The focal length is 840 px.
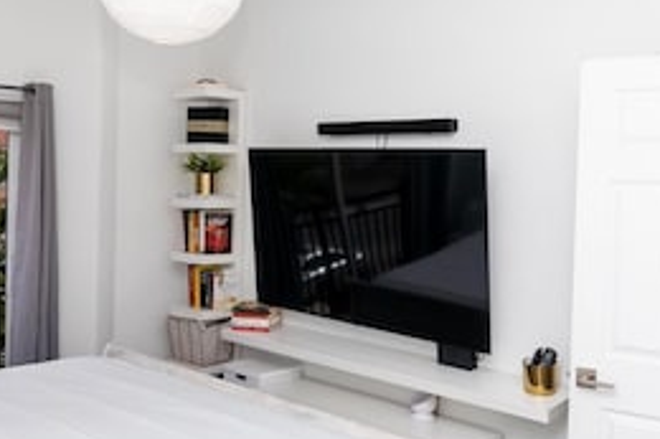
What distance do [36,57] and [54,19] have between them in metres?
0.22

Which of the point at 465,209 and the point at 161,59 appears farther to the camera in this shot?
the point at 161,59

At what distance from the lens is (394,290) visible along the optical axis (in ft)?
11.8

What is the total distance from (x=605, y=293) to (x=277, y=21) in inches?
90.6

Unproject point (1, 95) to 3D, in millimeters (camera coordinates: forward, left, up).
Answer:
(3936, 1544, 577)

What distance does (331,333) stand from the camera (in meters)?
4.04

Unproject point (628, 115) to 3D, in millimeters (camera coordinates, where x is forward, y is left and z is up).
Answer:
(2787, -971, 334)

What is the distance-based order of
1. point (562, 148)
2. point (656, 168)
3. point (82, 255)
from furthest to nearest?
point (82, 255) → point (562, 148) → point (656, 168)

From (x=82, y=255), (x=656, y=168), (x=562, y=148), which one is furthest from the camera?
(x=82, y=255)

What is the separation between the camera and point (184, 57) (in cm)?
463

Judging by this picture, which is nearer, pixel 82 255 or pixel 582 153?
pixel 582 153

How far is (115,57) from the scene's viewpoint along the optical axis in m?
4.34

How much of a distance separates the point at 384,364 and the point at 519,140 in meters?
1.07

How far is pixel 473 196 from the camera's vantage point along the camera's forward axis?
329 centimetres

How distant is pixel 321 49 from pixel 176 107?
950 mm

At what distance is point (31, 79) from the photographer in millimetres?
4117

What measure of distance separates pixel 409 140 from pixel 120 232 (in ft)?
5.39

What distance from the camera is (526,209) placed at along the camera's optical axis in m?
3.32

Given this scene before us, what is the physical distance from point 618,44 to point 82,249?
2698 mm

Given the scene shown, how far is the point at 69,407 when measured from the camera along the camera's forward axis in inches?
106

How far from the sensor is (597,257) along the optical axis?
2838 mm

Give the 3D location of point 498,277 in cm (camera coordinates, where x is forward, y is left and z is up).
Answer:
(341, -68, -24)
